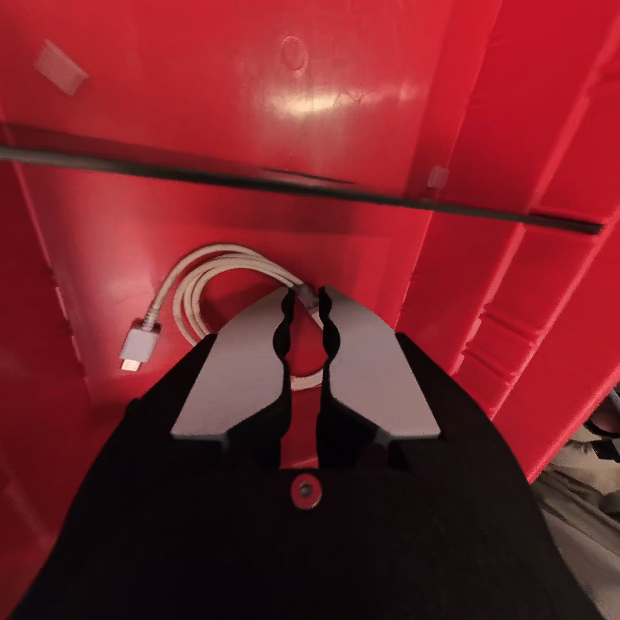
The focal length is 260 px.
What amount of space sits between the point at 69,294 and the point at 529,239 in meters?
0.198

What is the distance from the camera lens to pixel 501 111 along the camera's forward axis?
117 millimetres

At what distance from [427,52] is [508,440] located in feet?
0.607

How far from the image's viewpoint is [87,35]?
0.262 feet

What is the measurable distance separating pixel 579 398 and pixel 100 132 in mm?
205

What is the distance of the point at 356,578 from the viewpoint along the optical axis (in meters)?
0.039

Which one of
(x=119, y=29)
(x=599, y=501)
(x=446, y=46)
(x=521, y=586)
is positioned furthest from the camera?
(x=599, y=501)

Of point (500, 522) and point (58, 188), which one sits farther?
point (58, 188)

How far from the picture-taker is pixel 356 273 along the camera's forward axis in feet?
0.511

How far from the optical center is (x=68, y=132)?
88mm

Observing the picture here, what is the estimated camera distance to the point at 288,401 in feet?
0.247

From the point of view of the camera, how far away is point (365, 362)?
8.2cm

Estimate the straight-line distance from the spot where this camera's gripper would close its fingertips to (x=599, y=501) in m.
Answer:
0.591

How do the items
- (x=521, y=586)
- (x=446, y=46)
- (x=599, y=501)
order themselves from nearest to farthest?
(x=521, y=586) < (x=446, y=46) < (x=599, y=501)

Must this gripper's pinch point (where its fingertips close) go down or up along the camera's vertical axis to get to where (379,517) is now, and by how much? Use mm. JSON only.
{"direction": "down", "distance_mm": 46}

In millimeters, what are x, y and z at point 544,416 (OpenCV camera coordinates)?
(103, 47, 115)

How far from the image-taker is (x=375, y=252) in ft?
0.506

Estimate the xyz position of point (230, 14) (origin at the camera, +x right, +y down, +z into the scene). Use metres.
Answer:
(-0.027, -0.101, 0.089)

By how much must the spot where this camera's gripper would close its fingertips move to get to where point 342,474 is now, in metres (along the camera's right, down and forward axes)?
(0.008, 0.042, -0.092)

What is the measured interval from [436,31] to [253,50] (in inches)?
3.20

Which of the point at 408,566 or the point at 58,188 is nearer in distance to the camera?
the point at 408,566

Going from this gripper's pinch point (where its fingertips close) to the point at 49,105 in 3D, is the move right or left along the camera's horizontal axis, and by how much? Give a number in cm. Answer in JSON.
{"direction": "left", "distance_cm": 8.2}

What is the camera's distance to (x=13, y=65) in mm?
78

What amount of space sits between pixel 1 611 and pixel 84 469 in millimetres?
48

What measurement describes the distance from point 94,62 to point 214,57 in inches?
1.47

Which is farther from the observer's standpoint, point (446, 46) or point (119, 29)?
point (446, 46)

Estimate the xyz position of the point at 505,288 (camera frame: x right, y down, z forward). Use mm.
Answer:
(93, -10, 123)
